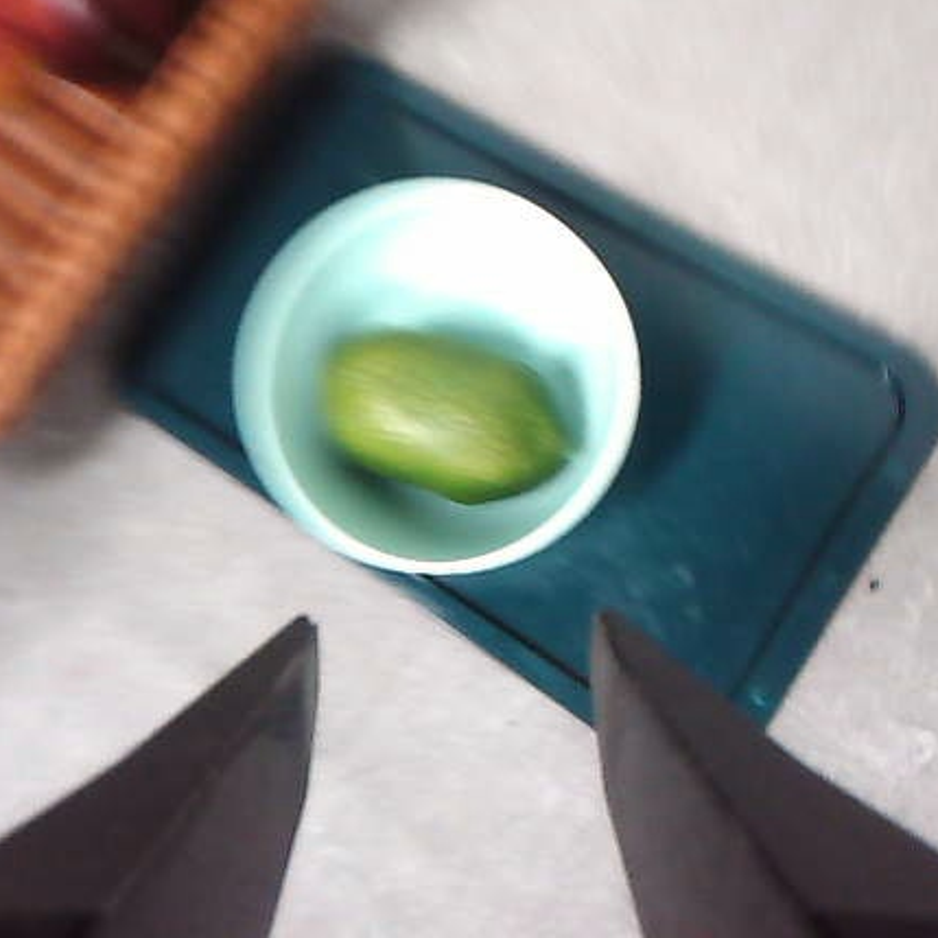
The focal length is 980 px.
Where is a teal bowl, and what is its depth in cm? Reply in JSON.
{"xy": [455, 259], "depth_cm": 33.0}
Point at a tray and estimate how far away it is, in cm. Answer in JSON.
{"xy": [790, 425], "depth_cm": 33.2}
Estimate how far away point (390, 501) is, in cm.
32.8
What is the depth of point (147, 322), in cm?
37.8
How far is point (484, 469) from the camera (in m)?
0.300
